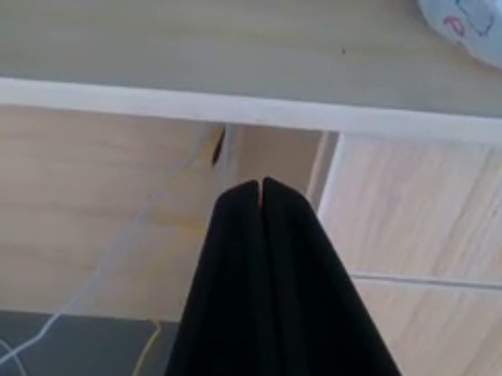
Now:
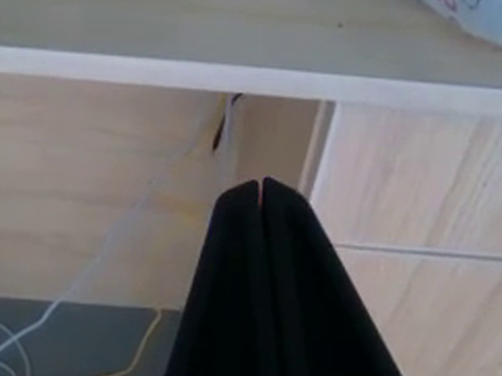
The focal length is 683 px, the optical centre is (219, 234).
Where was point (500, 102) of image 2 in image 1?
out of view
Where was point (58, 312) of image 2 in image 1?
[58, 326]
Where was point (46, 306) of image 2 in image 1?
[45, 319]
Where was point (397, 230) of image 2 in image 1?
[403, 259]
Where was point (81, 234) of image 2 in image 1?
[79, 247]
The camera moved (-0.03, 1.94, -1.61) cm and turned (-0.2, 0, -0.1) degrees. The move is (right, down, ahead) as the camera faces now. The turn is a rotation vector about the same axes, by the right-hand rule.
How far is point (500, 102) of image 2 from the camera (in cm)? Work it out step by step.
Same point in image 1: out of view, so can't triangulate
Depth ~ 40.9 cm
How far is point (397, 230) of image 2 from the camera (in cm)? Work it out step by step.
Same point in image 1: (403, 259)
Lens distortion: small
Without the rotation = (403, 259) rotated by (0.2, 0, 0.1) degrees = (403, 257)
Shift in y = 257 - 230 = 27 px
Pixels from centre = 257 - 234 = 23 px
Depth = (focal length * move down - pixels from centre * move ahead) / shift = (683 * 1.94 - 23 * (-1.61)) / 27 = (1325.02 - (-37.03)) / 27 = 1362.05 / 27 = 50.4 cm
